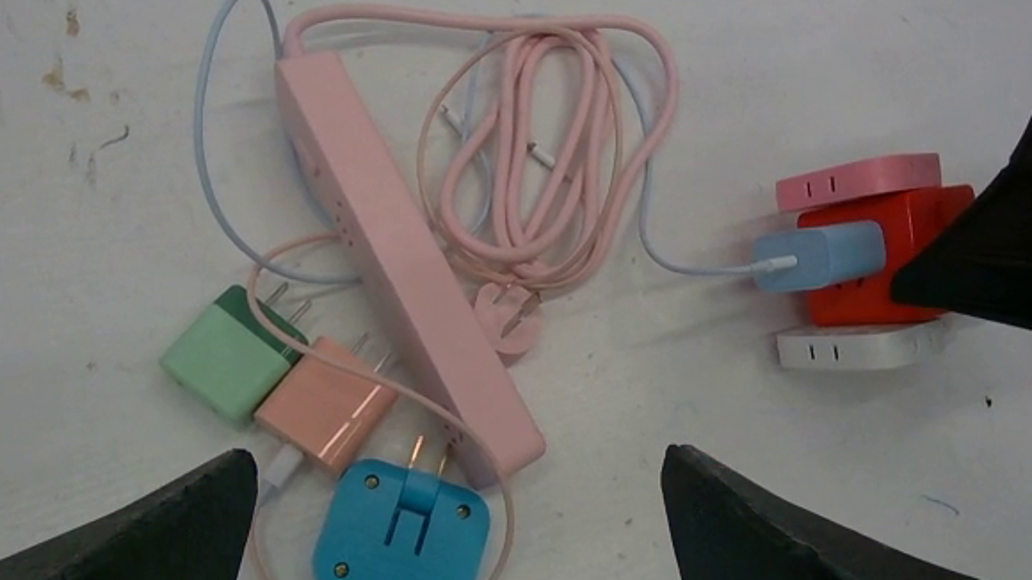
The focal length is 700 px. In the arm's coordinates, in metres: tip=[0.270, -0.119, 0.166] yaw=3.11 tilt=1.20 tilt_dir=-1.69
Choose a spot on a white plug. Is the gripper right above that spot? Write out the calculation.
White plug: pixel (885, 346)
Spot straight below the gripper: (397, 520)
Error right in the image: about 0.209 m
Error up in the image: about 0.076 m
Image right, in the arm's axes = (cos(yaw), sin(yaw)) = (cos(3.11), sin(3.11)) = (-1.000, 0.032)
Image up, in the arm's axes = (-sin(yaw), cos(yaw)) = (-0.032, -1.000)
Move = error right * image right + error up * image up = 0.209 * (-1.000, 0.032) + 0.076 * (-0.032, -1.000) = (-0.211, -0.069) m
Goal = tip + move = (0.270, -0.119) + (-0.211, -0.069) = (0.059, -0.188) m
Distance to move = sqrt((-0.211)^2 + (-0.069)^2) = 0.222 m
Lined up (within 0.02 m)? 0.222 >= 0.02, so no
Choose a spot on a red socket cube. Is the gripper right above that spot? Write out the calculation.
Red socket cube: pixel (911, 219)
Spot straight below the gripper: (397, 520)
Error right in the image: about 0.215 m
Error up in the image: about 0.128 m
Image right, in the arm's axes = (cos(yaw), sin(yaw)) = (cos(3.11), sin(3.11)) = (-1.000, 0.032)
Image up, in the arm's axes = (-sin(yaw), cos(yaw)) = (-0.032, -1.000)
Move = error right * image right + error up * image up = 0.215 * (-1.000, 0.032) + 0.128 * (-0.032, -1.000) = (-0.219, -0.121) m
Goal = tip + move = (0.270, -0.119) + (-0.219, -0.121) = (0.051, -0.240) m
Distance to move = sqrt((-0.219)^2 + (-0.121)^2) = 0.250 m
Lined up (within 0.02 m)? 0.250 >= 0.02, so no
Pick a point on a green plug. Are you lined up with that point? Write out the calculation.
Green plug: pixel (225, 358)
Spot straight below the gripper: (397, 520)
Error right in the image: about -0.071 m
Error up in the image: about 0.059 m
Image right, in the arm's axes = (cos(yaw), sin(yaw)) = (cos(3.11), sin(3.11)) = (-1.000, 0.032)
Image up, in the arm's axes = (-sin(yaw), cos(yaw)) = (-0.032, -1.000)
Move = error right * image right + error up * image up = -0.071 * (-1.000, 0.032) + 0.059 * (-0.032, -1.000) = (0.069, -0.061) m
Goal = tip + move = (0.270, -0.119) + (0.069, -0.061) = (0.339, -0.180) m
Distance to move = sqrt(0.069^2 + (-0.061)^2) = 0.092 m
Lined up (within 0.02 m)? 0.092 >= 0.02, so no
